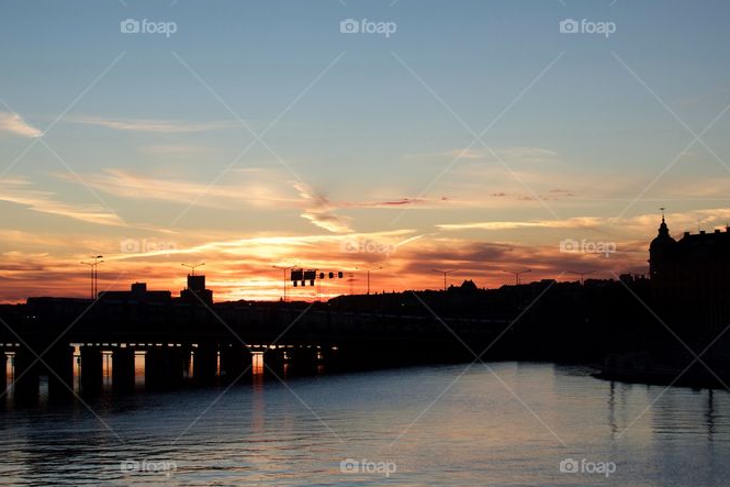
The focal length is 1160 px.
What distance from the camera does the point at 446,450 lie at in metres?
70.4

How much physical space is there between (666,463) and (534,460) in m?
7.13

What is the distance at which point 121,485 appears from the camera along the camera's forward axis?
5570cm

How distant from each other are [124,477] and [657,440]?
35018mm

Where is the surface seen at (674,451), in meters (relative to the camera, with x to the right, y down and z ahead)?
(18.12, 12.16, 68.03)

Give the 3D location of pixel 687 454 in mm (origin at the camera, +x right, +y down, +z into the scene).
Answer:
(18322, 11979, 65976)

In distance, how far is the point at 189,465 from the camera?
64.7 m

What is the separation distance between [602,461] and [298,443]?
69.7 ft

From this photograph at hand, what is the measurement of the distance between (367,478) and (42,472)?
18.7m

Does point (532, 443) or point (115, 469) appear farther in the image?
point (532, 443)

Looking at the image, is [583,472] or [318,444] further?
[318,444]

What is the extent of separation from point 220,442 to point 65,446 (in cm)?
1050

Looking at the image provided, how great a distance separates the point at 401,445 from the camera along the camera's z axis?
7352 cm

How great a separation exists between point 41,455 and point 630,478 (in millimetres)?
36765

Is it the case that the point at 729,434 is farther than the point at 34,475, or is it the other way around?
the point at 729,434

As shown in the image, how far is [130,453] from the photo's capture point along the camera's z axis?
2830 inches

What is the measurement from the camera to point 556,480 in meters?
54.8

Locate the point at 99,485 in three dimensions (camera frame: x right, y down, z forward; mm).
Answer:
(-12953, 11781, 56175)

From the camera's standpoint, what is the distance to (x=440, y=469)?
60.1 meters

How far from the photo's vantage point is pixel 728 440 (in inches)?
2893

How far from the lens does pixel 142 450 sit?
242 ft
